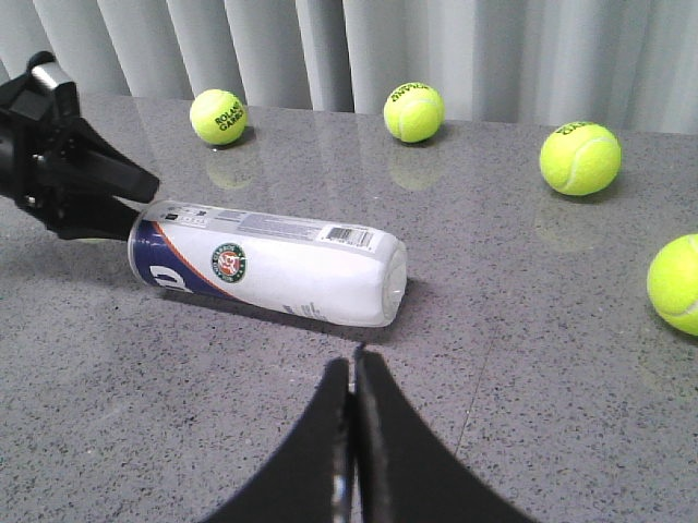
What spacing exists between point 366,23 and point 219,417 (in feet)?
1.64

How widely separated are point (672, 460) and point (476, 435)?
0.10 metres

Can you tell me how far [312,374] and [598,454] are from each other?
17.9cm

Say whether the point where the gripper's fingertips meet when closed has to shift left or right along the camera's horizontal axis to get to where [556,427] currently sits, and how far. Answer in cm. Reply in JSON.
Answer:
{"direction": "right", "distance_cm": 12.0}

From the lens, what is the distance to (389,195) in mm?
546

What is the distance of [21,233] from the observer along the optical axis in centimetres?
56.4

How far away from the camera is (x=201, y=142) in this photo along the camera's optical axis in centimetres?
70.7

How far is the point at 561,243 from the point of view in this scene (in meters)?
0.45

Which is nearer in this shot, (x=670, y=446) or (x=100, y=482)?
(x=670, y=446)

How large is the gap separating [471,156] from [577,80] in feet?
0.49

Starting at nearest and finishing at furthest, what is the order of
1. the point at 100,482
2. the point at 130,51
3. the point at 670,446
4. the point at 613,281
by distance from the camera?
the point at 670,446 → the point at 100,482 → the point at 613,281 → the point at 130,51

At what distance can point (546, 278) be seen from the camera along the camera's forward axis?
1.381ft

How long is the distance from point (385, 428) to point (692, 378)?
32.9 centimetres

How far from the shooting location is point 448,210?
1.680 feet

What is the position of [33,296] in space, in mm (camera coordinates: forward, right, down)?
(474, -273, 42)

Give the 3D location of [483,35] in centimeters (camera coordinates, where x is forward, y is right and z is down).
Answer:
(61.1, 15.6, -24.1)

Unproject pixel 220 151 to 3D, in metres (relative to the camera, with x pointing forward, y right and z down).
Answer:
(0.676, -0.156, -0.122)

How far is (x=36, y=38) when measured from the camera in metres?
0.95

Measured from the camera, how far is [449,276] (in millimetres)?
436

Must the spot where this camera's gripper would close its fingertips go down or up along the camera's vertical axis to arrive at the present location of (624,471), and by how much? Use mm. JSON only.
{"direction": "down", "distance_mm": 88}

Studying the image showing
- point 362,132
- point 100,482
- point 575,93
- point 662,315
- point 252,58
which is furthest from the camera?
point 252,58

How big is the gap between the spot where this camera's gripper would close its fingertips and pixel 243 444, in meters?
0.24

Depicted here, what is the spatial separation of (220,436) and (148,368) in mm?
89

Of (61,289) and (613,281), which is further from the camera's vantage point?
(61,289)

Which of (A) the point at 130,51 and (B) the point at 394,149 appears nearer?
(B) the point at 394,149

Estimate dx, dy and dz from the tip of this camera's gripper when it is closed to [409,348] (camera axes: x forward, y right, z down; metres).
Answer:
(0.261, 0.042, 0.038)

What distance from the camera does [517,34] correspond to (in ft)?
2.03
